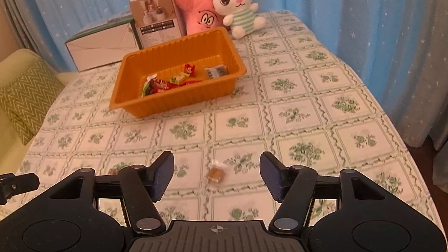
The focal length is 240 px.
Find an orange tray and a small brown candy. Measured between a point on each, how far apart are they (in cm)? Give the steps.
Orange tray: at (142, 109), depth ≈ 45.5 cm
Small brown candy: at (215, 174), depth ≈ 32.5 cm
Offset across the image ≈ 17.1 cm
Depth offset = 45.5 - 32.5 = 13.0 cm
Distance = √(offset across the image² + depth offset²) = √(17.1² + 13.0²) = 21.5 cm
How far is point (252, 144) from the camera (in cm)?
37.0
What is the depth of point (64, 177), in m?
0.380
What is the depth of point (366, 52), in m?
0.818
